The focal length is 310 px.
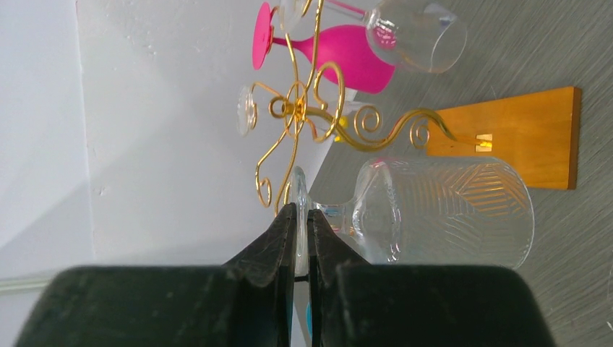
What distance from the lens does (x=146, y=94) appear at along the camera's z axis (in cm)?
64.8

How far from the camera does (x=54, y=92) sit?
594 millimetres

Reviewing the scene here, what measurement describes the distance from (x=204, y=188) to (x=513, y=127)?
0.730m

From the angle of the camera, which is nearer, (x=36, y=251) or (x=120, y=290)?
(x=120, y=290)

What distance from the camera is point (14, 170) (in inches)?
26.50

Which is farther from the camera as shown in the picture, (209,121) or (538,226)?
(209,121)

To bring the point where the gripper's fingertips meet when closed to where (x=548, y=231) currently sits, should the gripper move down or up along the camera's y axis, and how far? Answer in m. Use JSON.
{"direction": "down", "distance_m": 0.055}

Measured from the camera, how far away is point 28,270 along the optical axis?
0.869 meters

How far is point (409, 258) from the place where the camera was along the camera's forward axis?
154 mm

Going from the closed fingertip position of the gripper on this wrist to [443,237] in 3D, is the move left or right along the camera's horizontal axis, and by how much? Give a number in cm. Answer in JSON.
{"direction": "right", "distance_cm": 7.0}

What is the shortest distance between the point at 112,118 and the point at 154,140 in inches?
3.76

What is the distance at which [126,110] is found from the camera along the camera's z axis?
25.86 inches

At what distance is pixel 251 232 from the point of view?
1067 millimetres

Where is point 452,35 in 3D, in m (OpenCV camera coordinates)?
(0.145, -0.140, 0.312)

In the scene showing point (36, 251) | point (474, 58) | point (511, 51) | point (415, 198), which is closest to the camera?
point (415, 198)

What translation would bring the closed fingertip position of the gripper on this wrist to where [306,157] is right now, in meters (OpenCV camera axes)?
(-0.001, -0.066, 0.750)

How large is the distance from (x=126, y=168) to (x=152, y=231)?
0.819 ft

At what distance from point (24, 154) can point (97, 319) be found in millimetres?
855

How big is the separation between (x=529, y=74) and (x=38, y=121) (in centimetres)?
86.4

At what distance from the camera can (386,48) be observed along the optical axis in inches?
12.31

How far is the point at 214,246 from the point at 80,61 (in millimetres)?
671

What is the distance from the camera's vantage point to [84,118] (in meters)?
0.642

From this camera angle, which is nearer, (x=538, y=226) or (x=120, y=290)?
(x=120, y=290)

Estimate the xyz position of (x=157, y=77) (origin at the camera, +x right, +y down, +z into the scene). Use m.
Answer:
(-0.308, -0.197, 0.632)

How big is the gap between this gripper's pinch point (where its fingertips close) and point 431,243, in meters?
0.067

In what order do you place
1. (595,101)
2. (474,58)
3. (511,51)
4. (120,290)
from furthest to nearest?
(474,58) → (511,51) → (595,101) → (120,290)

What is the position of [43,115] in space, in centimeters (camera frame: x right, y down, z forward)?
(-52.9, -11.8, 61.6)
